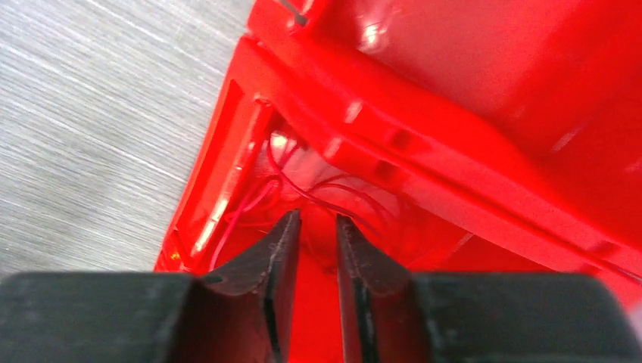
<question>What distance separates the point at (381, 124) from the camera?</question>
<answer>About 9.1 cm</answer>
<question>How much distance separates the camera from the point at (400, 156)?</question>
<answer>About 9.6 cm</answer>
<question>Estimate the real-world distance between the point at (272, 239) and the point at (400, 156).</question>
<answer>About 5.0 cm</answer>
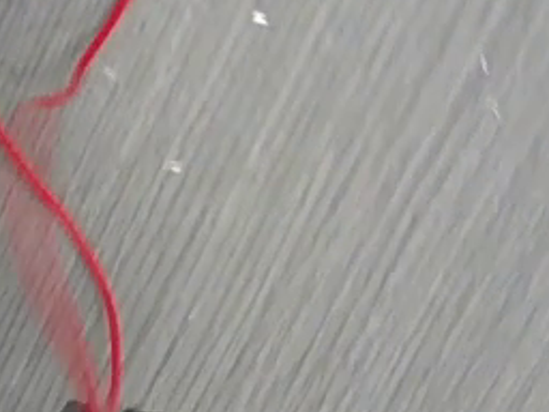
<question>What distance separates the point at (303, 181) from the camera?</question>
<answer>About 20.5 cm</answer>
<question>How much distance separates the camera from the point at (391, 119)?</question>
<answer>About 20.7 cm</answer>
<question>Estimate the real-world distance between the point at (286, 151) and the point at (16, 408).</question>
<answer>About 8.2 cm</answer>
